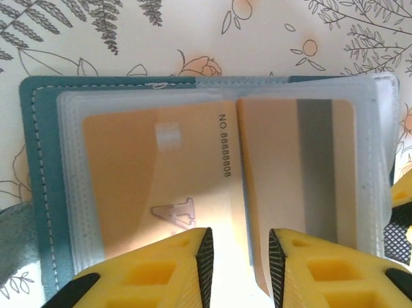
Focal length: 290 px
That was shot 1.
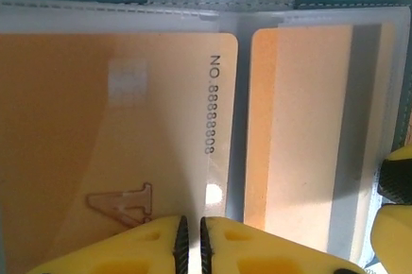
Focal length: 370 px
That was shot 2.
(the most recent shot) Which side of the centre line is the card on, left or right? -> left
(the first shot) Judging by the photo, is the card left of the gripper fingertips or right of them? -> right
